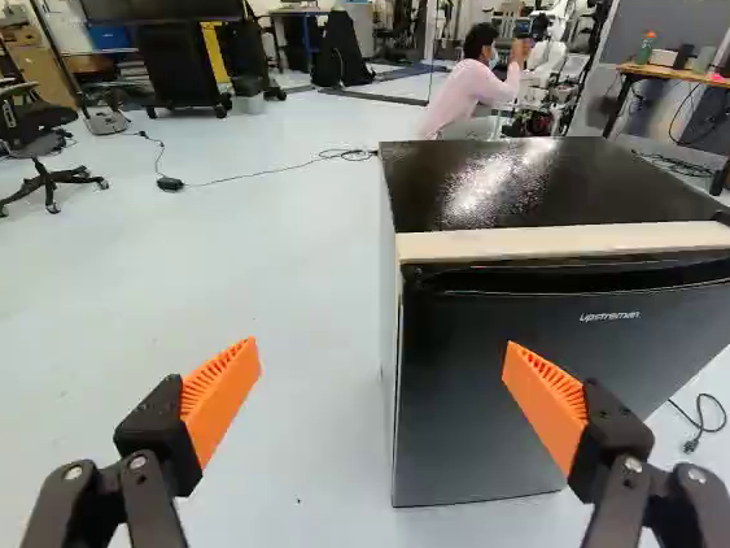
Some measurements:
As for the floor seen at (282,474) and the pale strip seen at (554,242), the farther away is the floor.
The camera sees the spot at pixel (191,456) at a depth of 4.7 inches.
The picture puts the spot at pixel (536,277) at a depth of 12.2 inches.
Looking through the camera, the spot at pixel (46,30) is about 101.7 inches away.
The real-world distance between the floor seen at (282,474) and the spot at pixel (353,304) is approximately 26.9 inches.
